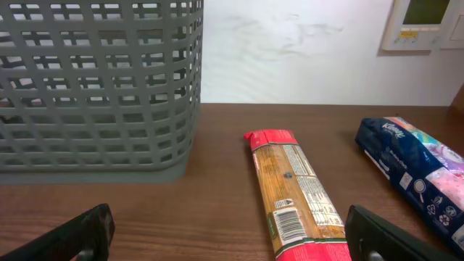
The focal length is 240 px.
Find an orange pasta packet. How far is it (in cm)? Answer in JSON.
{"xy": [305, 223], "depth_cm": 25.5}
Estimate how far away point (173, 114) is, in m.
0.295
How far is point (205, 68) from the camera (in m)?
0.587
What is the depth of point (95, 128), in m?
0.286
